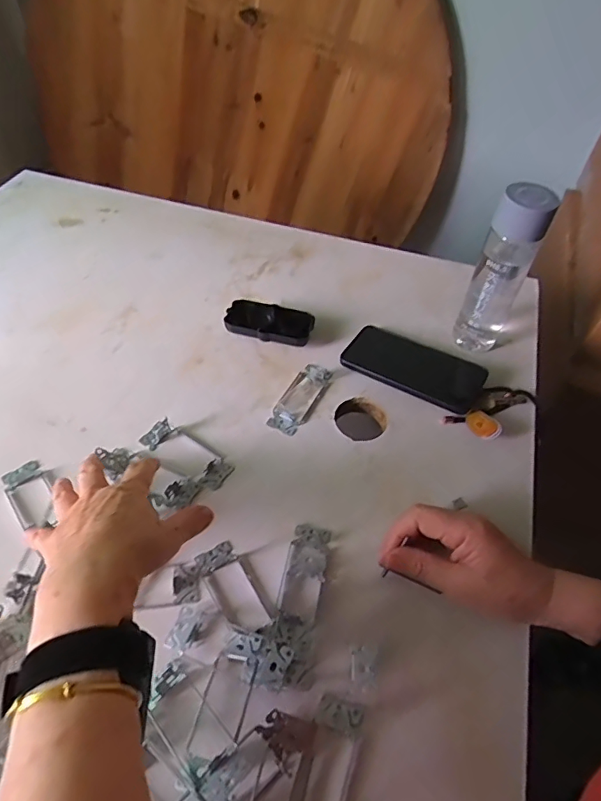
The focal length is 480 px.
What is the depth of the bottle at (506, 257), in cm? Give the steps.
Opposite edges: (538, 184), (463, 348)
Real span ≈ 20.6 cm
Span in pixels = √((538 - 463)² + (348 - 184)²) = 180 px
Depth = focal length × real span / span in pixels = 480 × 20.6 / 180 = 54.9 cm
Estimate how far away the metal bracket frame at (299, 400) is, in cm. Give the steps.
Opposite edges: (321, 366), (278, 430)
Real span ≈ 9.0 cm
Span in pixels = √((321 - 278)² + (430 - 366)²) = 77 px
Depth = focal length × real span / span in pixels = 480 × 9.0 / 77 = 56.1 cm
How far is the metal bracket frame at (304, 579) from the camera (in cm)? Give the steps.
Opposite edges: (316, 526), (295, 617)
Real span ≈ 8.5 cm
Span in pixels = √((316 - 295)² + (617 - 526)²) = 93 px
Depth = focal length × real span / span in pixels = 480 × 8.5 / 93 = 43.9 cm
